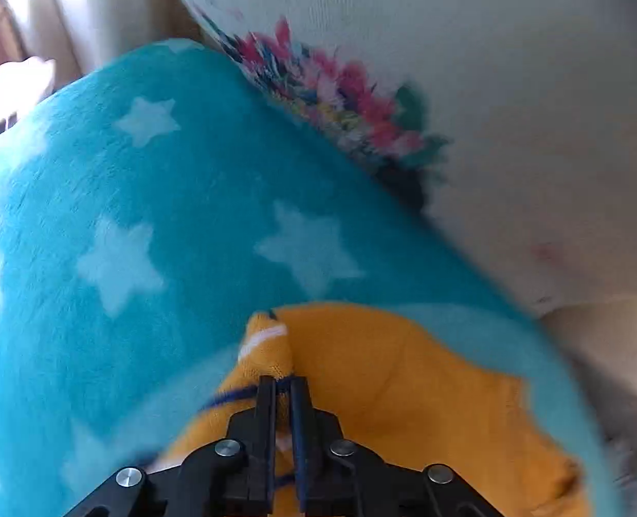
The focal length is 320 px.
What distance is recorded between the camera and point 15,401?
0.09 meters

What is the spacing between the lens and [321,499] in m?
0.06

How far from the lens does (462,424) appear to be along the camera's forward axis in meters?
0.13

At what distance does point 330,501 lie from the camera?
55 mm

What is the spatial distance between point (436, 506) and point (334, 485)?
0.02m

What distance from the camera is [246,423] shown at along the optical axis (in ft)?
0.25

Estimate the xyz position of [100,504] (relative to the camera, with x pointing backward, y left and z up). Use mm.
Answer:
(-37, 43, -49)

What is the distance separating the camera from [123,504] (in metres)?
0.04

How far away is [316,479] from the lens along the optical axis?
0.197ft

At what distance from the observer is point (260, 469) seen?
0.06 metres

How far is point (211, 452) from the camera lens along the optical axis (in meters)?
0.06

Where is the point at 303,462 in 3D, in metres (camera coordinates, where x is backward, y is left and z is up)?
(-0.064, 0.003, -0.049)

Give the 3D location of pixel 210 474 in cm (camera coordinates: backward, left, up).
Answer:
(-5.4, 2.2, -4.6)
